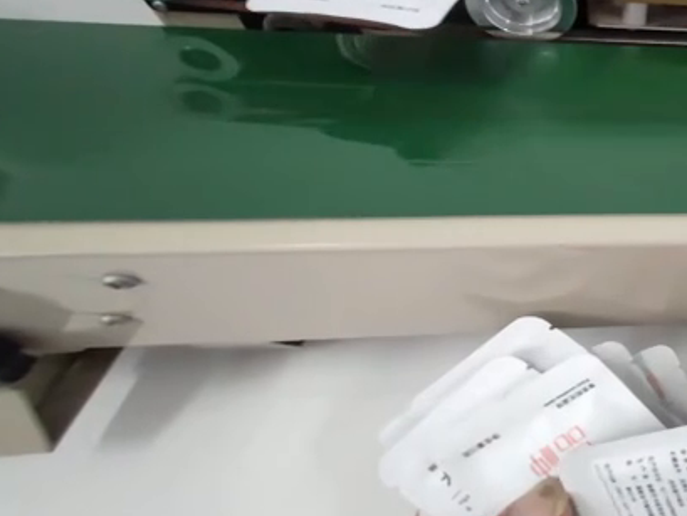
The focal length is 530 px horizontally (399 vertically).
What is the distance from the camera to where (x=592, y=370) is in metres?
0.172

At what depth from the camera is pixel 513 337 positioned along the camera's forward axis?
0.655 feet

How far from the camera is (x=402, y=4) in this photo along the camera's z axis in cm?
18.6

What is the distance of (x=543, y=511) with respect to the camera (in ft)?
0.547
